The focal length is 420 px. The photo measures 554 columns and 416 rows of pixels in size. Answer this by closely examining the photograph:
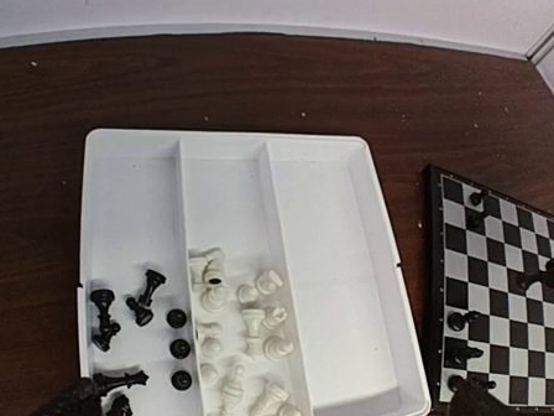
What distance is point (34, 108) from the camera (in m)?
0.363

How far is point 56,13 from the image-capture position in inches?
16.00

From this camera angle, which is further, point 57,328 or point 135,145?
point 135,145

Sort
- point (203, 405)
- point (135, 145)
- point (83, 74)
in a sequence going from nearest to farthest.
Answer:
point (203, 405) < point (135, 145) < point (83, 74)

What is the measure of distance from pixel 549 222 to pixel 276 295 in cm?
41.4

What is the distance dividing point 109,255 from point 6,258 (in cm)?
9.2

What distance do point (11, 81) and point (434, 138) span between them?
51.3 centimetres

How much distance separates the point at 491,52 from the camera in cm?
71.2

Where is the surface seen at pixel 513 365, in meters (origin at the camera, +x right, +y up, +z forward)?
(0.255, -0.172, 0.379)

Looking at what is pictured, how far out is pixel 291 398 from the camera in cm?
31.6

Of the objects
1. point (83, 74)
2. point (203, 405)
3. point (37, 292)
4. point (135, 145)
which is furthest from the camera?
point (83, 74)

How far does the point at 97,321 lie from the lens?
0.295 meters

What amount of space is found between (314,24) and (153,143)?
33.6 centimetres

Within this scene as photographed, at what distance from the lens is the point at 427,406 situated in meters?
0.309

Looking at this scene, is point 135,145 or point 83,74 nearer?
point 135,145

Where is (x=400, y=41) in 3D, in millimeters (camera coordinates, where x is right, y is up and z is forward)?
(203, 271, 625)

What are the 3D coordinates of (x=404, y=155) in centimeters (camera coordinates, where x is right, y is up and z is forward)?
(15.4, 6.2, 48.1)

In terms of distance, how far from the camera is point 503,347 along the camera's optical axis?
15.19 inches

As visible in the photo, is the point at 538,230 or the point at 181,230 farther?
the point at 538,230

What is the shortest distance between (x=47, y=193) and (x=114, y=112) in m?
0.109

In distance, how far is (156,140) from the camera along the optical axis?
1.163 ft

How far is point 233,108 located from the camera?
435 mm

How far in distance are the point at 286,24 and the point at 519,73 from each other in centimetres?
48.8
